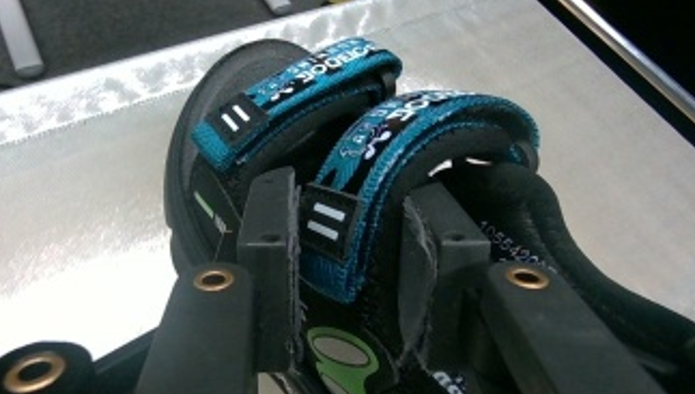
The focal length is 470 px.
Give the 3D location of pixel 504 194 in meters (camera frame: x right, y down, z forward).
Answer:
(0.035, 0.000, 0.108)

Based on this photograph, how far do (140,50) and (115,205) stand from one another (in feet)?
4.38

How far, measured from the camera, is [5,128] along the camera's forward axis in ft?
0.65

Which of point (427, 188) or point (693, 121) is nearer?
point (427, 188)

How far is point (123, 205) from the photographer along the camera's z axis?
0.20 metres

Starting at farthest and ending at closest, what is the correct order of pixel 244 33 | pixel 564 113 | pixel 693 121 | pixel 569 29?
1. pixel 569 29
2. pixel 693 121
3. pixel 564 113
4. pixel 244 33

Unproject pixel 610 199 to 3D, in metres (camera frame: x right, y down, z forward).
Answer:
(0.142, 0.002, 0.266)

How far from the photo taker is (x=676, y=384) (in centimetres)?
6.7

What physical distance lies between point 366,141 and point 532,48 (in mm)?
264

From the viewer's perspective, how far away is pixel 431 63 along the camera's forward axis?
28.9 cm

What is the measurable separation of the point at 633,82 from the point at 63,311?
356 mm

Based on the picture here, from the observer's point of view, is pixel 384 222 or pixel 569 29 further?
pixel 569 29

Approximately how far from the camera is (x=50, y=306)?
6.64 inches

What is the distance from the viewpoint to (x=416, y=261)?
0.294ft

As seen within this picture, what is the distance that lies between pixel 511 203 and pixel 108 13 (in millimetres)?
1605

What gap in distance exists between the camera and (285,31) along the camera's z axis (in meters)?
0.27

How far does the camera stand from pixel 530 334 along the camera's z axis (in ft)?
0.21

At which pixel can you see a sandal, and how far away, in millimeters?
(360, 145), 100 millimeters
